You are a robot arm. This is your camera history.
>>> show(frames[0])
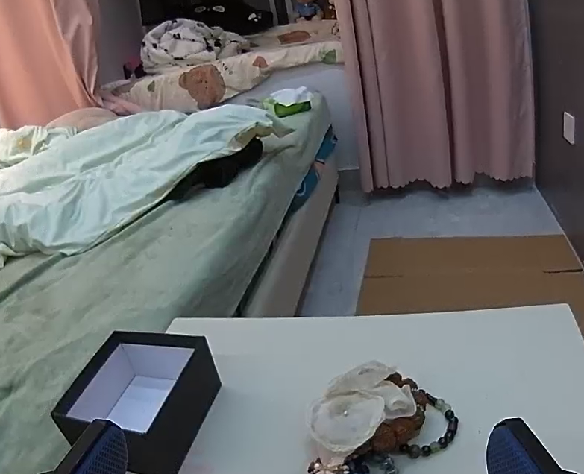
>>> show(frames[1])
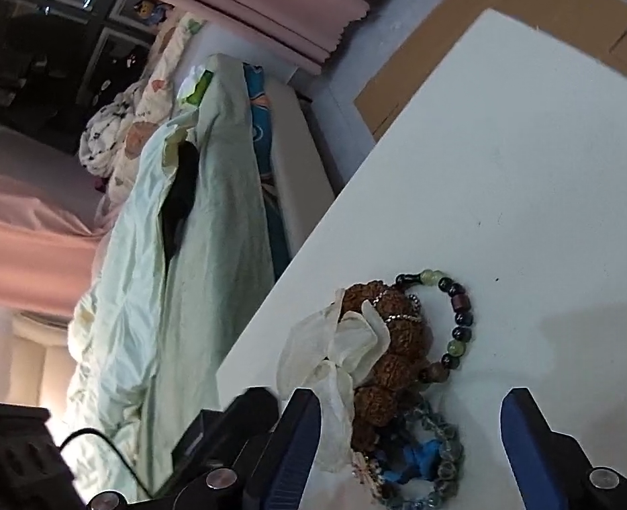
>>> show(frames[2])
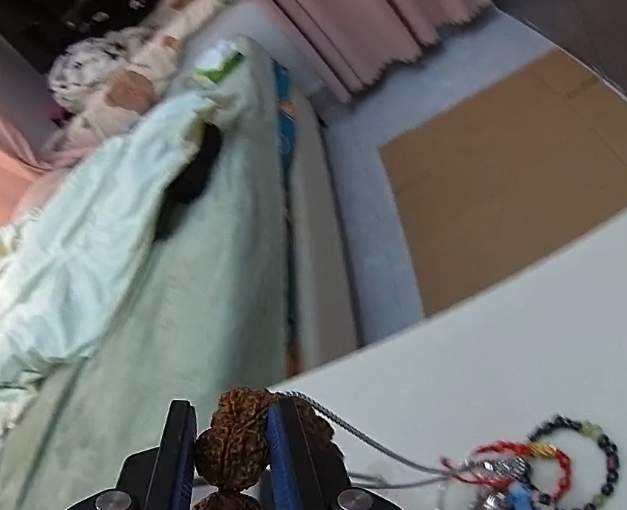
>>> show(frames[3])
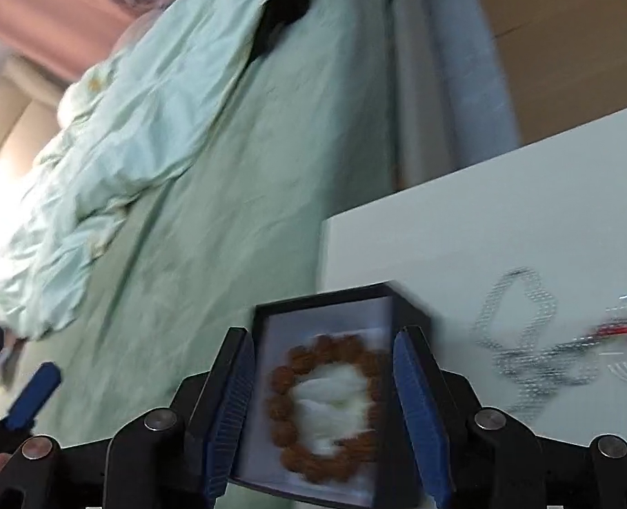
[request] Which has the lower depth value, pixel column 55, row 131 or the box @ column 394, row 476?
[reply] The box @ column 394, row 476
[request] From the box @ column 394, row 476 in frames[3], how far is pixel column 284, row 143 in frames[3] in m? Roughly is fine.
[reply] Roughly 0.37 m
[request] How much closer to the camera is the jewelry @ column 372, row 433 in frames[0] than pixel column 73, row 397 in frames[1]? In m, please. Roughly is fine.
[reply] 1.09 m
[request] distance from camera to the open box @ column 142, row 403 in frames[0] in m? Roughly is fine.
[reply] Roughly 0.39 m
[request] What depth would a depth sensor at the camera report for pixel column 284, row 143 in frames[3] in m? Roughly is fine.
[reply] Roughly 0.46 m
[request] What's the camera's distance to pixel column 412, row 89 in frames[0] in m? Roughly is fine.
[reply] Roughly 1.58 m
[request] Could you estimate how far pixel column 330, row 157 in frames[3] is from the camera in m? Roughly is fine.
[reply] Roughly 0.41 m
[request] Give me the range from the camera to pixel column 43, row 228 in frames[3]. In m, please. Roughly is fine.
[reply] Roughly 1.02 m
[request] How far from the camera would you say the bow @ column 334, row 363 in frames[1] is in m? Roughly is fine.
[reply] Roughly 0.19 m
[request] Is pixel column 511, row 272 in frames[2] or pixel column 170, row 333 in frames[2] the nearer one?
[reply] Pixel column 170, row 333 in frames[2]
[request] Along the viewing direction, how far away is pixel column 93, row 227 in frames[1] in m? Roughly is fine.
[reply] Roughly 1.87 m
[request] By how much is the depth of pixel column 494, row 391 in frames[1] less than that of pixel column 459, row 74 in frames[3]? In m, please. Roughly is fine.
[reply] 0.79 m
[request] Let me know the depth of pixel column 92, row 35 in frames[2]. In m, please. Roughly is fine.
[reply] Roughly 2.01 m
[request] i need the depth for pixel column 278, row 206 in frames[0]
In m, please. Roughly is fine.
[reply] Roughly 0.98 m
